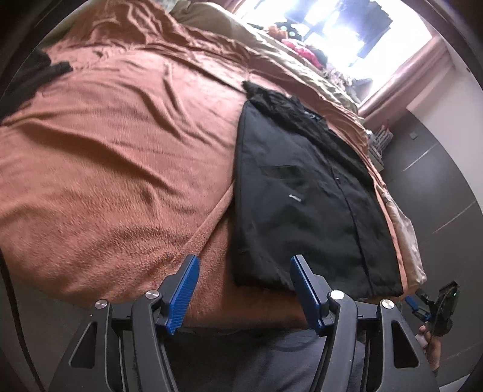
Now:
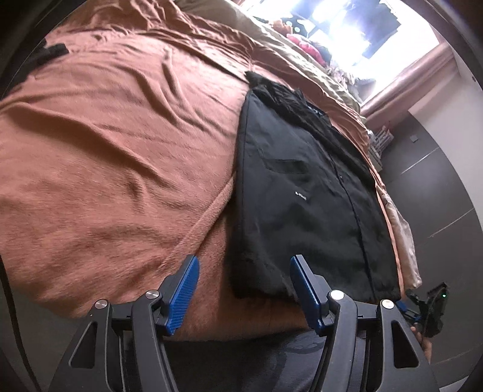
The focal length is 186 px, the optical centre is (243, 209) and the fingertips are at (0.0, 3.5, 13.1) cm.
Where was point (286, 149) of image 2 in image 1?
[282, 156]
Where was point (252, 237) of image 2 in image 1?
[249, 235]
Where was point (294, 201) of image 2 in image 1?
[288, 204]
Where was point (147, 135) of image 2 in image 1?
[155, 149]
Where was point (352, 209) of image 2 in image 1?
[348, 208]
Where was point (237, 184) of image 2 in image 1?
[235, 190]
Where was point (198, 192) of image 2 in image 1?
[203, 198]
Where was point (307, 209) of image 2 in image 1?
[302, 210]
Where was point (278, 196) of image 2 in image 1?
[274, 199]
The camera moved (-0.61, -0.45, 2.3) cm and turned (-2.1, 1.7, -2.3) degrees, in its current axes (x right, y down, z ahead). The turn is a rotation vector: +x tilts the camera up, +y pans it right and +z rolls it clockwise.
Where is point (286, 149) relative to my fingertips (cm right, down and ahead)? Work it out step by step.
Same point in image 1: (282, 156)
Lens distortion: small
With the camera's turn undone = (282, 156) rotated by (2.1, -1.7, 2.3) degrees = (279, 150)
Shift in x = 279 - 286 = -7 px, too small to triangulate
Estimated depth ~ 25.2 cm
Right of the camera ~ 6.3 cm
Down from the camera ~ -8.6 cm
From the fingertips = (right, down, depth) - fingertips = (6.3, -8.6, 25.2) - (0.0, 3.5, 13.1) = (6.3, -12.1, 12.1) cm
Is that point where the fingertips would close? no
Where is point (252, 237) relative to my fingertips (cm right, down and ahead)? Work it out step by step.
Same point in image 1: (249, 235)
Lens distortion: small
With the camera's turn undone = (249, 235) rotated by (2.1, -1.7, 2.3) degrees = (243, 228)
Shift in x = 243 - 252 = -9 px, too small to triangulate
Estimated depth ~ 13.4 cm
Right of the camera = (x - centre x) * depth / focal length = (252 - 243) * 13.4 / 186 = 0.6 cm
Down from the camera = (y - centre y) * depth / focal length = (237 - 209) * 13.4 / 186 = 2.0 cm
From the fingertips = (right, down, depth) - fingertips = (0.6, 2.0, 13.4) - (0.0, 3.5, 13.1) = (0.6, -1.5, 0.3) cm
Is that point where the fingertips would close? maybe
